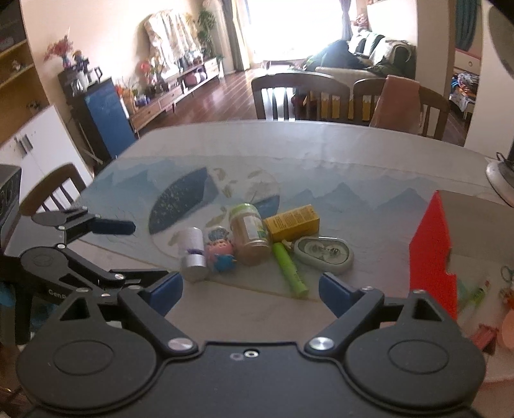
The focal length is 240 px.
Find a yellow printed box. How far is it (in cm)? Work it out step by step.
Position in the image: (289, 225)
Opposite edges: (269, 231), (319, 217)
Apparent span = √((319 - 269)² + (231 - 217)²) = 52 px
Real span ≈ 7.1 cm
Distance from the camera = focal length × real span / apparent span = 240 × 7.1 / 52 = 32.8 cm
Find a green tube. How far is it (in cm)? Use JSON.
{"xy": [300, 291], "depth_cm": 26.4}
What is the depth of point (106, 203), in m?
0.48
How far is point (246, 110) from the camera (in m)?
2.73
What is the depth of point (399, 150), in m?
0.45
